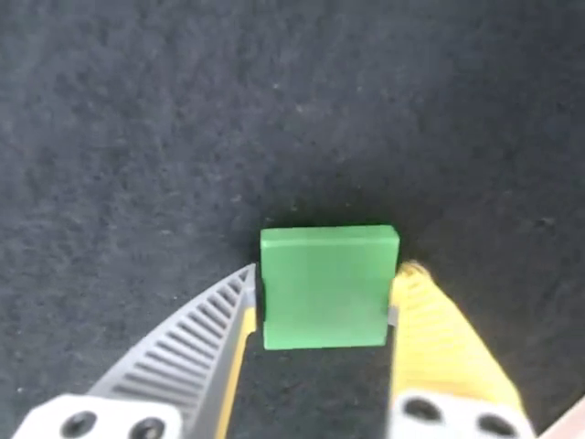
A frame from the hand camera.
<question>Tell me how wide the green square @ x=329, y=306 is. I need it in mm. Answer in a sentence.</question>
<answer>A gripper closing on the green square @ x=329, y=306 needs an opening of about 33 millimetres.</answer>
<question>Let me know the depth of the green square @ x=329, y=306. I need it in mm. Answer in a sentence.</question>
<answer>Judging by eye, the green square @ x=329, y=306 is 112 millimetres from the camera.</answer>
